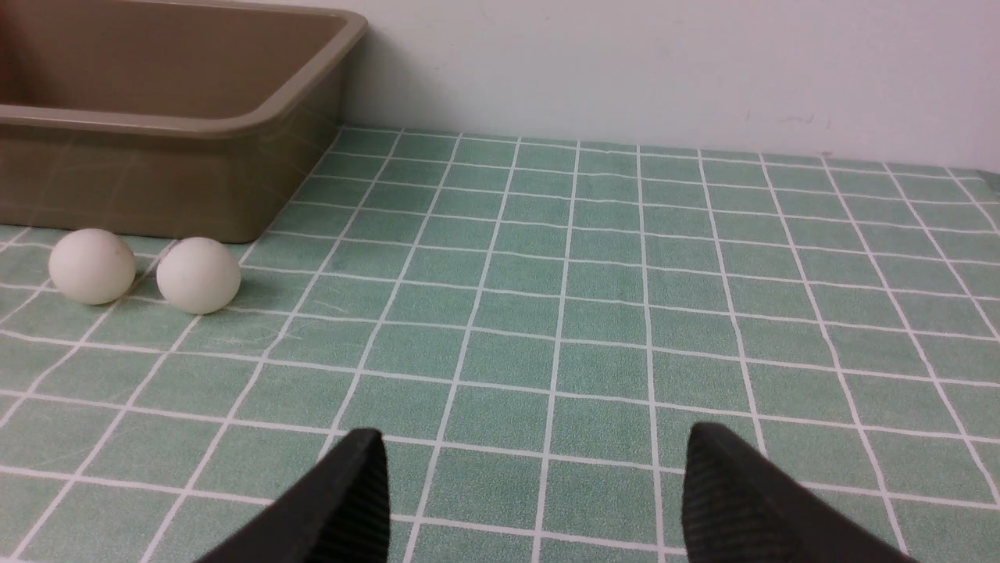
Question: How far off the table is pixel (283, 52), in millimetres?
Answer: ~61 mm

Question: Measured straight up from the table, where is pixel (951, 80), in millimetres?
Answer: ~67 mm

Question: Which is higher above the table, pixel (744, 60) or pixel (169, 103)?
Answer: pixel (744, 60)

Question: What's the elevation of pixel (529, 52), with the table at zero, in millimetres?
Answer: ~66 mm

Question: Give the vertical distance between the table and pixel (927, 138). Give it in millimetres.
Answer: ~20 mm

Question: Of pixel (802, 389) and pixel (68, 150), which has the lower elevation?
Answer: pixel (802, 389)

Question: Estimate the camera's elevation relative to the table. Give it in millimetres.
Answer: ~240 mm

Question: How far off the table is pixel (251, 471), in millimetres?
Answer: ~0 mm

